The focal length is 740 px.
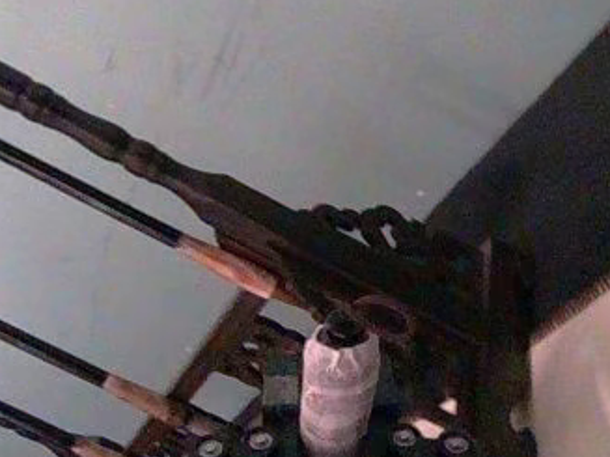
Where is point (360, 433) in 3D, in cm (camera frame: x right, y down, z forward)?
(1.1, 3.9, 14.8)

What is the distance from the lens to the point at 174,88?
44.7cm

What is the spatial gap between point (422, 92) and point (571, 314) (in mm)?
177

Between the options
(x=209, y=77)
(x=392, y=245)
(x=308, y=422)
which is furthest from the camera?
(x=209, y=77)

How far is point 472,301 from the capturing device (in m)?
0.290

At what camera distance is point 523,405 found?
0.881 feet

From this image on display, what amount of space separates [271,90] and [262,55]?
25 millimetres

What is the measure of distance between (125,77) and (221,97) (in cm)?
6.2

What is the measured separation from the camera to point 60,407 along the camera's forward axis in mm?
821

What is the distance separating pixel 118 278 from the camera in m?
0.613

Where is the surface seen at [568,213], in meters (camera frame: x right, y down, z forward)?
(0.110, -0.007, 0.310)

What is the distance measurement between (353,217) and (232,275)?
53mm

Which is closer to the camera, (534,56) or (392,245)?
(392,245)

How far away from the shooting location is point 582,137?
12.73 inches

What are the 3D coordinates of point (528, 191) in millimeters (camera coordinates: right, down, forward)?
(106, -18, 351)

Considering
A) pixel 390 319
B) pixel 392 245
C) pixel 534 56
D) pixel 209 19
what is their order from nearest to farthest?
pixel 390 319, pixel 392 245, pixel 534 56, pixel 209 19

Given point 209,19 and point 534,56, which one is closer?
point 534,56

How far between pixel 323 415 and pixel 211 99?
0.330 metres

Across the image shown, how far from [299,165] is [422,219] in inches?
3.46

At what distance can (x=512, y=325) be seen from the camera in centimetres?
28.9

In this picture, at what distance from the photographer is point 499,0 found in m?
0.356

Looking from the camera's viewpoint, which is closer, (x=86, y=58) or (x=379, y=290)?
(x=379, y=290)

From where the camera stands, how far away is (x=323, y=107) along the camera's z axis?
432 millimetres
